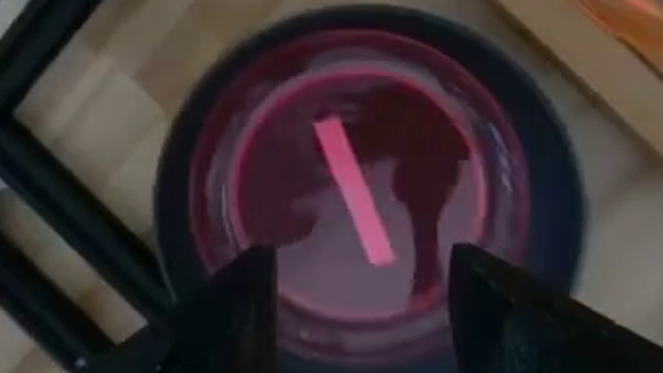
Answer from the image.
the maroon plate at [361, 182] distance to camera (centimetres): 31
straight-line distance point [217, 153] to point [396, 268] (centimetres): 10
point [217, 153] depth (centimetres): 30
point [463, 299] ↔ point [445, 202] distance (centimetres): 21
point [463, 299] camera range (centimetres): 10
